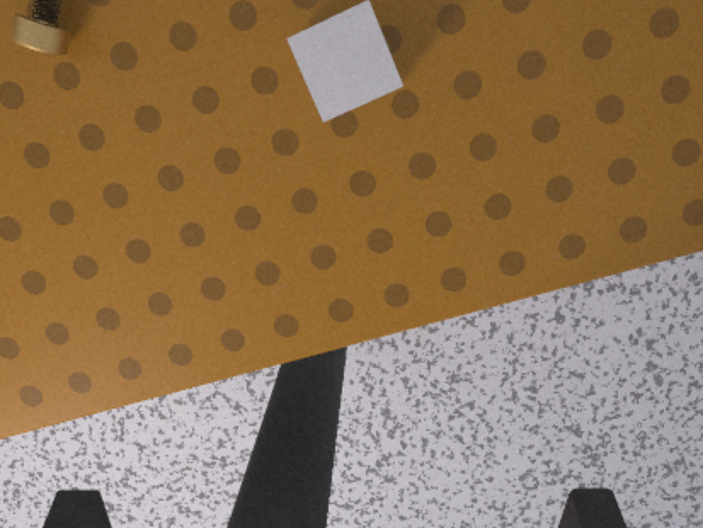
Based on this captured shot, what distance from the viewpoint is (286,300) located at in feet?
1.46

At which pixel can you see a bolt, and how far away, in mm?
(45, 16), 381 mm

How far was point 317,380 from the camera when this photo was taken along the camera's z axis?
81.8 centimetres

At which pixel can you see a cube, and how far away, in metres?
[346, 62], 0.355 metres

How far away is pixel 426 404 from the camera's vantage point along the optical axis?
114.9cm

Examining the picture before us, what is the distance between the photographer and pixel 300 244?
43.4 cm

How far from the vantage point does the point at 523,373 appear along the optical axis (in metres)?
1.13

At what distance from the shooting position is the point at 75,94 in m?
0.41

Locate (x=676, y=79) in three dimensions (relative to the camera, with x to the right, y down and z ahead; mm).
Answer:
(191, -109, 396)

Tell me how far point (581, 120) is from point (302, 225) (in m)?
0.18

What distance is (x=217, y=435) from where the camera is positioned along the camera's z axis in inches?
46.58

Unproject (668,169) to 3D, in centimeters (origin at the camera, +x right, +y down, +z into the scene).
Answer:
(19.4, -5.8, 41.1)

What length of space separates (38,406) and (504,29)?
1.323 feet

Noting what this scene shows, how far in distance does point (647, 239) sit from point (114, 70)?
13.69 inches

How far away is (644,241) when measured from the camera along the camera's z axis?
1.391 ft
